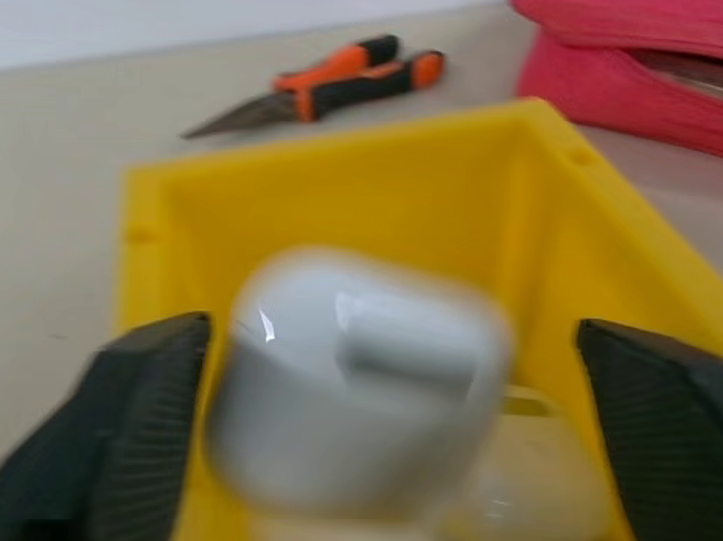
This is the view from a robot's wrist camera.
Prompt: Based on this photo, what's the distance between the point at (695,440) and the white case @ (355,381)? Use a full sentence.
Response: Taking depth into account, the point at (695,440) and the white case @ (355,381) are 0.042 m apart.

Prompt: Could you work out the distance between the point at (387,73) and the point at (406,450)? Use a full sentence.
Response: The point at (387,73) and the point at (406,450) are 0.344 m apart.

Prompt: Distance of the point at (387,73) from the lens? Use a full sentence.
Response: The point at (387,73) is at a depth of 0.394 m.

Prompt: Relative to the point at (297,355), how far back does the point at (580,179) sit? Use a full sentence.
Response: Relative to the camera, the point at (580,179) is deeper than the point at (297,355) by 0.068 m.

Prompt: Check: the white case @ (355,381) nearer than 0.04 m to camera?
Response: No

